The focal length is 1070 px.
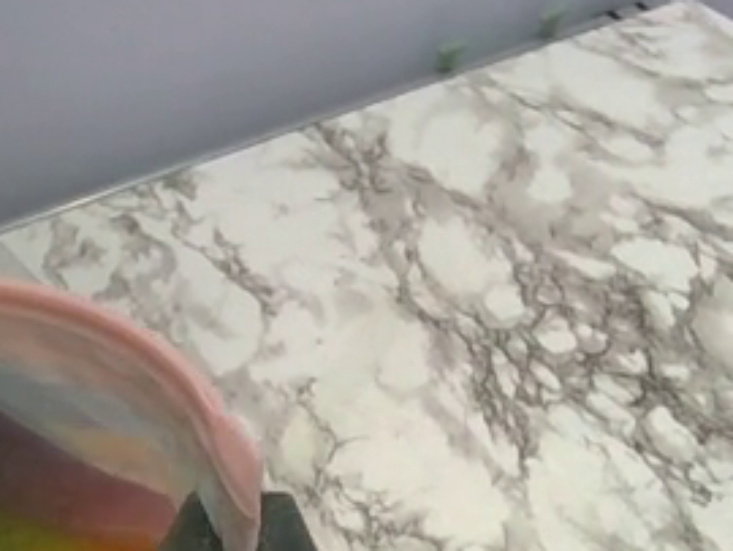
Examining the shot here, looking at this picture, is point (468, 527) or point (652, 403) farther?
point (652, 403)

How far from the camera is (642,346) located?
2.049ft

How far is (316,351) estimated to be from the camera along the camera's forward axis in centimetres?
63.4

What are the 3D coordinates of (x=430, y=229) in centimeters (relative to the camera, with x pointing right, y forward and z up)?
(4.1, 72.1, 2.9)

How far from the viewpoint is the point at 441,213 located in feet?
2.408

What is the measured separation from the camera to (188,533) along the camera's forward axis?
122mm

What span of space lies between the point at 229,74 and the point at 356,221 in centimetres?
18.7

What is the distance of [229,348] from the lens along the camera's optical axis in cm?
64.0

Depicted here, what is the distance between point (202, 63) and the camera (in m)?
0.820

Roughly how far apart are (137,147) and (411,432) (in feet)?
1.207

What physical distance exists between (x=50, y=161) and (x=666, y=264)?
1.467 ft

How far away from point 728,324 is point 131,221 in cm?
39.8

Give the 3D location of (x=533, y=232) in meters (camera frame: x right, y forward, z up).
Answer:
(0.108, 0.713, 0.027)

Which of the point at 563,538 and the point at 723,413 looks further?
the point at 723,413

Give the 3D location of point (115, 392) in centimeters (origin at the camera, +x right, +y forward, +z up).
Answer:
(-3.4, 14.3, -1.6)

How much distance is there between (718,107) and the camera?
817 millimetres

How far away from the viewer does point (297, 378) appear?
618 mm

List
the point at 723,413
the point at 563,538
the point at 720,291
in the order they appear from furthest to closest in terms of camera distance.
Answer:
the point at 720,291, the point at 723,413, the point at 563,538

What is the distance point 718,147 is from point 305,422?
0.377 meters

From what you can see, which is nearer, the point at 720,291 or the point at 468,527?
the point at 468,527

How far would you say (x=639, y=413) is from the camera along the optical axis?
23.02 inches

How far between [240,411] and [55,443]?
17.39 inches

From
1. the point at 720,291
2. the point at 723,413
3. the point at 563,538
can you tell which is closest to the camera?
the point at 563,538
